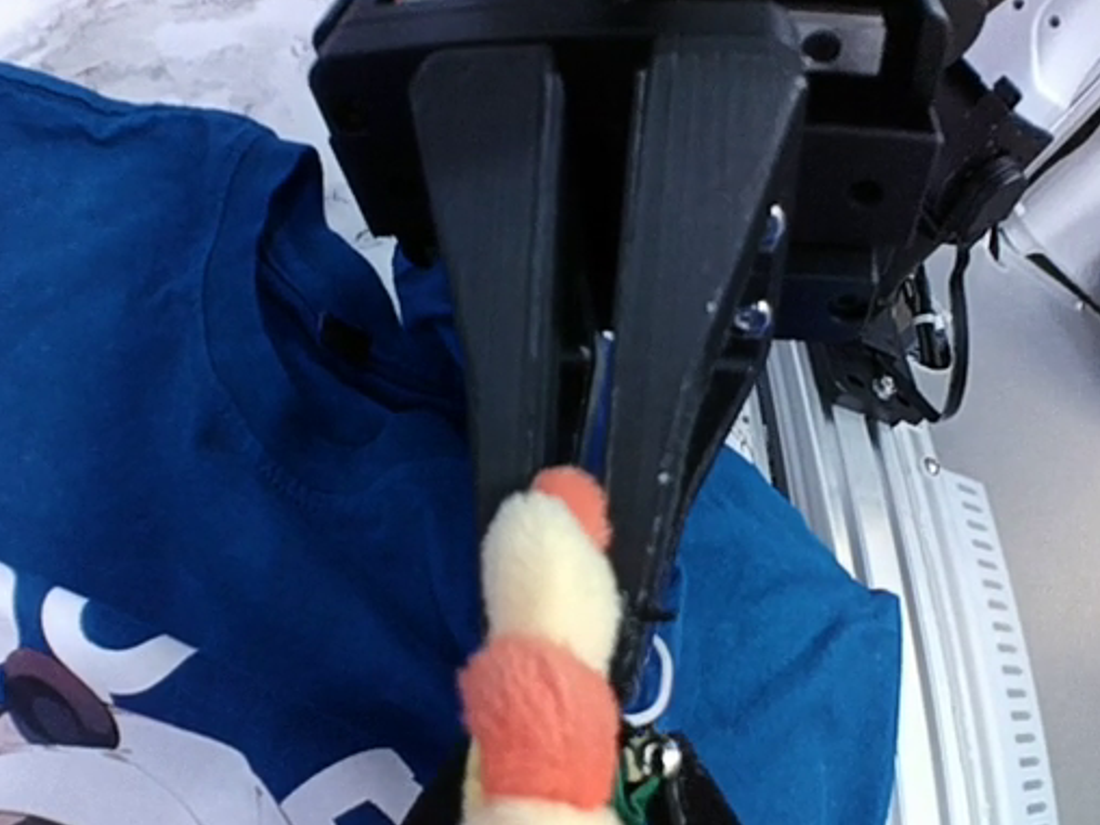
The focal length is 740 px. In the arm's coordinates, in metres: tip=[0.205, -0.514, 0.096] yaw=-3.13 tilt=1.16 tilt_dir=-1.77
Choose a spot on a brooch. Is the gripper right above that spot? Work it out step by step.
Brooch: at (542, 722)
Going straight down, the gripper lands at: (571, 766)
Gap right in the image ≈ -0.025 m
Gap up in the image ≈ -0.005 m, after correcting for the viewing angle (in raw pixels, the point is above the landing spot)
Image right, in the arm's axes = (cos(yaw), sin(yaw)) = (cos(-3.13), sin(-3.13)) = (-1.000, -0.012)
Image up, in the arm's axes = (-sin(yaw), cos(yaw)) = (0.012, -1.000)
Move = gap right × image right + gap up × image up = -0.025 × (-1.000, -0.012) + (-0.005) × (0.012, -1.000) = (0.025, 0.005) m
Target = tip + move = (0.205, -0.514) + (0.025, 0.005) = (0.230, -0.509) m
Distance to move = √(0.025² + 0.005²) = 0.025 m
Lined up (within 0.02 m)? 0.025 ≥ 0.02, so no
